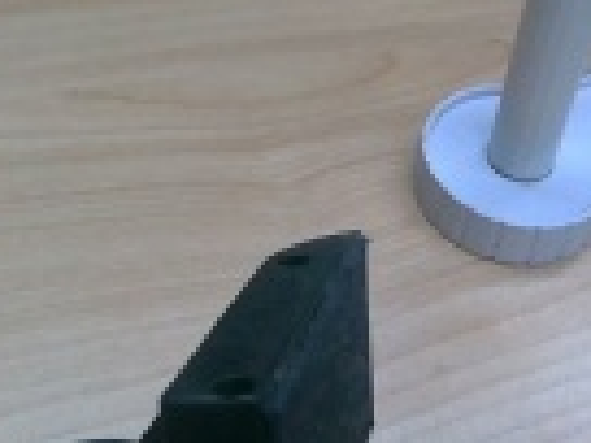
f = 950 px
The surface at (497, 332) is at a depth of 25 centimetres.
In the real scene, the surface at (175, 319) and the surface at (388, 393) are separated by 6 centimetres, point to point.
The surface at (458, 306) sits 25 centimetres from the camera.
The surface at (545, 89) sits 24 centimetres from the camera.
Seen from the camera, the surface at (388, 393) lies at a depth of 23 centimetres.
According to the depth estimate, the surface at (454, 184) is 26 centimetres from the camera.
